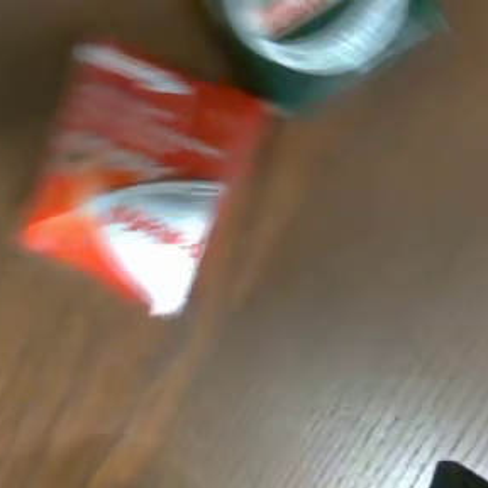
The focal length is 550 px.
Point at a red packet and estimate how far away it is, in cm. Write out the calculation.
Position in the image: (151, 146)
Edge pixels: (92, 274), (175, 73)
Apparent size = √((175 − 92)² + (274 − 73)²) = 217 px
True size ≈ 7.9 cm
Distance = focal length × true size / apparent size = 550 × 7.9 / 217 = 20.0 cm
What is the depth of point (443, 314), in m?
0.222
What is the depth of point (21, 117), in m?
0.240
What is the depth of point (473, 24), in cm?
20.6
